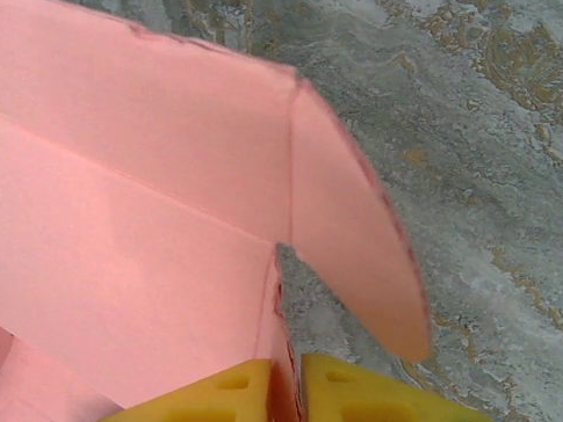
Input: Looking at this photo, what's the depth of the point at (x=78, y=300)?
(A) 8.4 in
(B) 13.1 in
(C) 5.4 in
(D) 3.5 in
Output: C
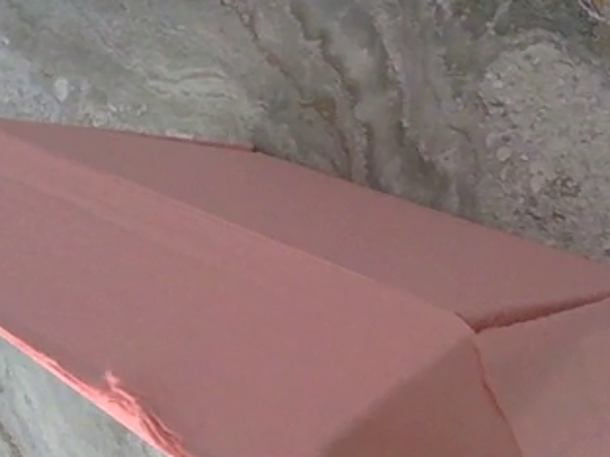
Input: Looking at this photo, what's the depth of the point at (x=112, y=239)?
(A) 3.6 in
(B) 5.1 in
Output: B
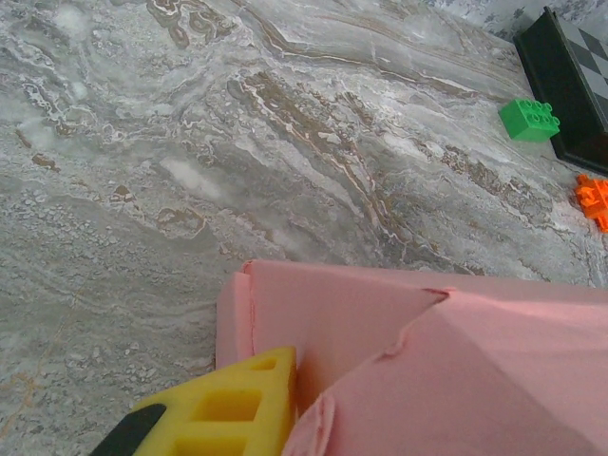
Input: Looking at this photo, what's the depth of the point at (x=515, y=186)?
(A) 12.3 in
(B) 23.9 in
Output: A
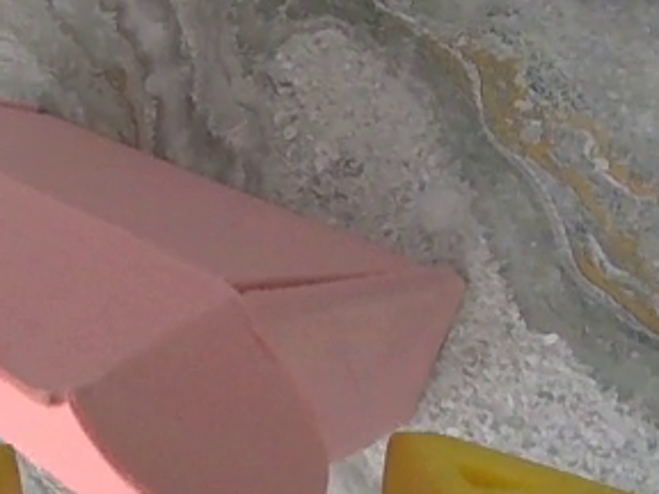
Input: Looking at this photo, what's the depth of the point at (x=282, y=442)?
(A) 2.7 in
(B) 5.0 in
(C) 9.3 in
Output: B
